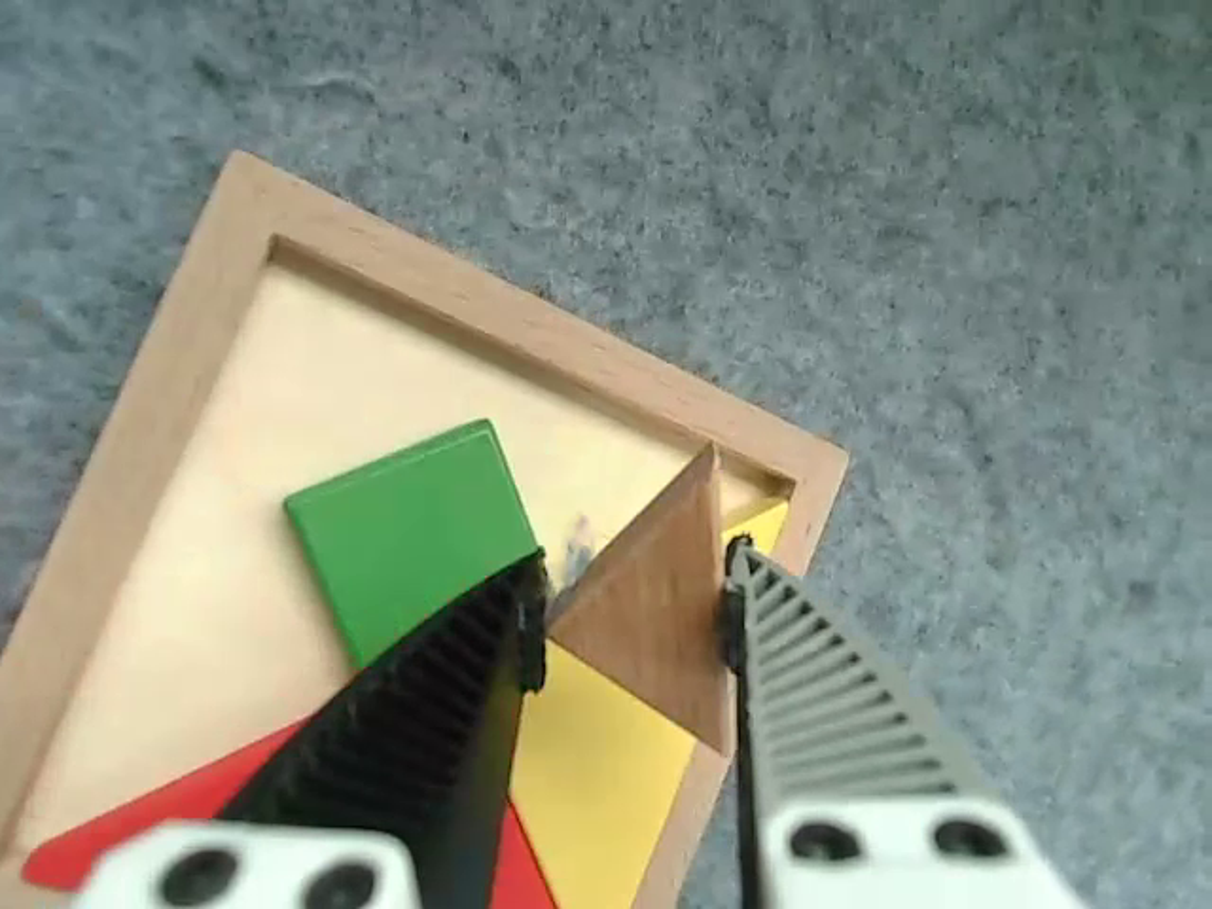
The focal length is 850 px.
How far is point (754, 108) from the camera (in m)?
0.168
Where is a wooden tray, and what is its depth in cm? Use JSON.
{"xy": [317, 339], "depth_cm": 14.1}
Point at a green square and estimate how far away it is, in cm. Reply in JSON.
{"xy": [409, 529], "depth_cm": 13.9}
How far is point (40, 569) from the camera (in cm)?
12.4
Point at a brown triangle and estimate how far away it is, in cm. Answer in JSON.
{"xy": [637, 616], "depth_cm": 11.5}
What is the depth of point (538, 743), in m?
0.148
